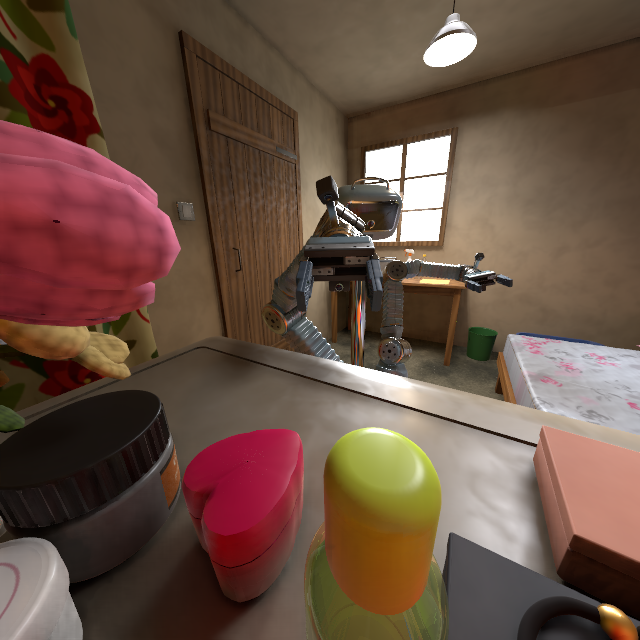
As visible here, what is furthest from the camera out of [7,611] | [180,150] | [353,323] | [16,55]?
[180,150]

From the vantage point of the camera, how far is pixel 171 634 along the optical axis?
9.6 cm

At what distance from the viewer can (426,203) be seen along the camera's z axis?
2461 mm

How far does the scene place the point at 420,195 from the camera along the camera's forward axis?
97.15 inches

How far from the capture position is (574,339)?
2.128 metres

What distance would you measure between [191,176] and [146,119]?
0.843 ft

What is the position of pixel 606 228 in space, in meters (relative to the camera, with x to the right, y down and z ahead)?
(2.226, -0.711, 1.912)

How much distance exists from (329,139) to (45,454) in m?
2.876

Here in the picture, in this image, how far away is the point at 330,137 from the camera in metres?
2.363

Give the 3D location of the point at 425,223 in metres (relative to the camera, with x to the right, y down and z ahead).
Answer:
(1.078, -0.986, 2.515)

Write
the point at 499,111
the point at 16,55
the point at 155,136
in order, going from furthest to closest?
the point at 499,111
the point at 155,136
the point at 16,55

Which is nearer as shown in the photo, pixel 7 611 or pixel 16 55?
pixel 7 611

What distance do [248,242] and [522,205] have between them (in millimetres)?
2315

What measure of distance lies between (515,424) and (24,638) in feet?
0.880

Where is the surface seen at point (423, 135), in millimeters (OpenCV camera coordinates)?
(963, -1717, 2290)

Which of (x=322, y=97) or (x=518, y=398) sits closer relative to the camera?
(x=518, y=398)

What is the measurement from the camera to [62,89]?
41.1 cm

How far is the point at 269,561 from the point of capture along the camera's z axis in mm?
101

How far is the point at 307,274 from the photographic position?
11.93 inches

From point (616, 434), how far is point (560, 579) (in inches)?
5.44

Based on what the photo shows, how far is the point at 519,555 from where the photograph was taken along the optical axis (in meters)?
0.117

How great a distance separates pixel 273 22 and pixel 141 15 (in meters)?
0.796

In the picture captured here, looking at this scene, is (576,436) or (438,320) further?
(438,320)
